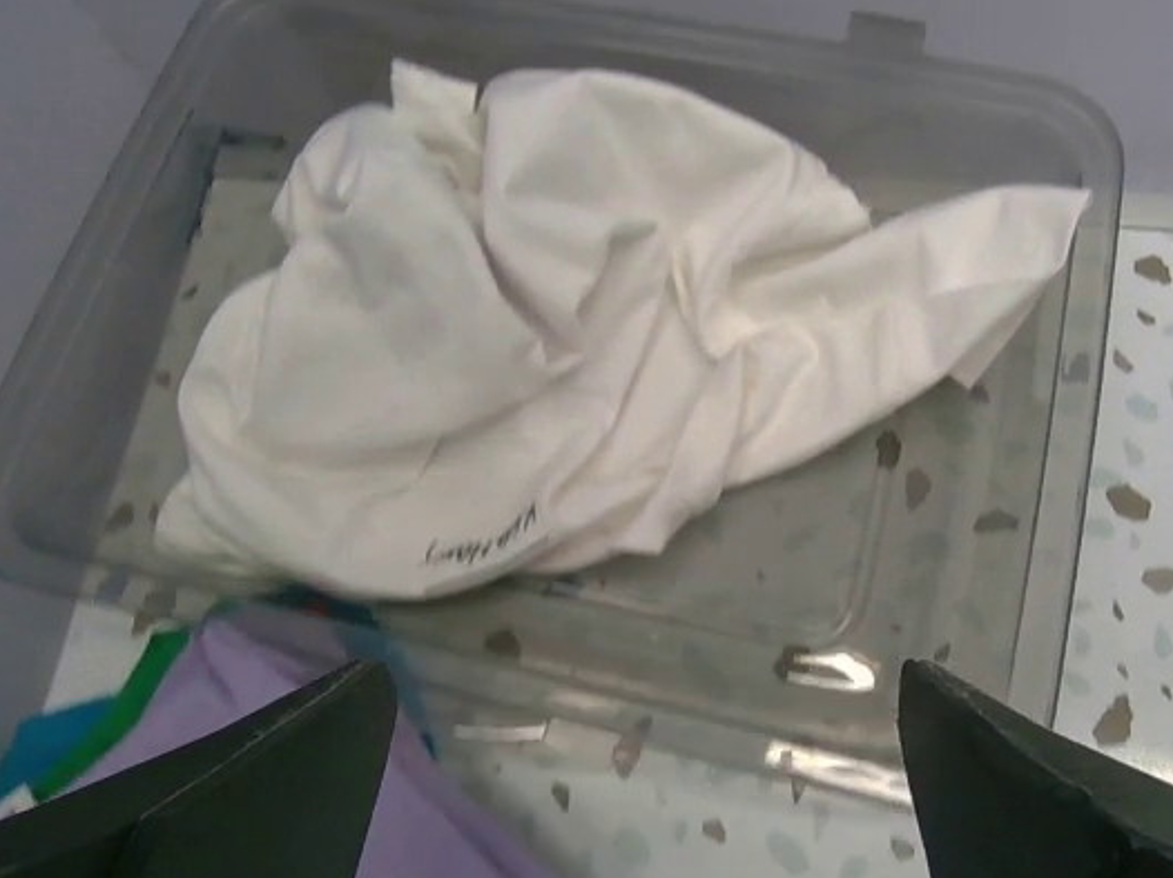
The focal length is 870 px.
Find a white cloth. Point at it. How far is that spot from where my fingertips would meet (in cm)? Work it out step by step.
Where the fingertips would meet: at (642, 679), depth: about 14.8 cm
White cloth: at (574, 304), depth: about 37.8 cm
Forward = object depth - fingertip depth = 37.8 - 14.8 = 23.0 cm
Right of the fingertips: about -4.2 cm
Down from the fingertips: about -12.5 cm
Distance = sqrt(forward^2 + right^2 + down^2) = sqrt(23.0^2 + (-4.2)^2 + (-12.5)^2) = 26.5 cm
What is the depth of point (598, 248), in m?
0.380
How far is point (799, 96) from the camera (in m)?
0.386
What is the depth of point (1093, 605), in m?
0.388
